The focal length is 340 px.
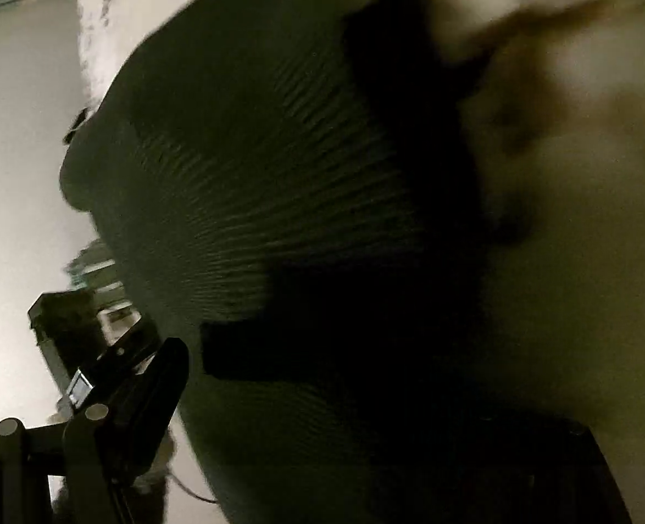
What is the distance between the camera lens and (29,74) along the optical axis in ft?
3.74

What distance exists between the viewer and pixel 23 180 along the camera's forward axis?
1.33 meters

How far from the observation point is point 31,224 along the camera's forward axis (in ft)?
4.70

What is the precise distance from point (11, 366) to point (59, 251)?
868mm

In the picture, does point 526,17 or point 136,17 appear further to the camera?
point 136,17

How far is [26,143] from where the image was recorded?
1286 millimetres

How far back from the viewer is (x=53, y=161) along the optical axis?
4.714ft

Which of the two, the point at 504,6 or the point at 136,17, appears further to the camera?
the point at 136,17

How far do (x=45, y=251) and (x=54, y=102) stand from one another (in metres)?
0.90

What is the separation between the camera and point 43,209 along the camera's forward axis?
1.47 metres

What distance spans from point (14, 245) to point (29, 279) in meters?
0.23

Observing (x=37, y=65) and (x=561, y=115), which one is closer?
(x=561, y=115)

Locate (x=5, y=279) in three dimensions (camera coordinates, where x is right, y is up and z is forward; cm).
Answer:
(-186.1, -11.7, 134.7)

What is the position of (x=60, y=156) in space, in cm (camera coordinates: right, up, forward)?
(-149.4, 61.6, 145.8)

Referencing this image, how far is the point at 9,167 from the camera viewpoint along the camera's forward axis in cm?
125.1

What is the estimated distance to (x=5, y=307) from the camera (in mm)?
1364

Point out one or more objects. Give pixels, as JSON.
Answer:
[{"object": "dark ribbed garment", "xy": [235, 167]}]

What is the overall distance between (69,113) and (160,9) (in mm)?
1957
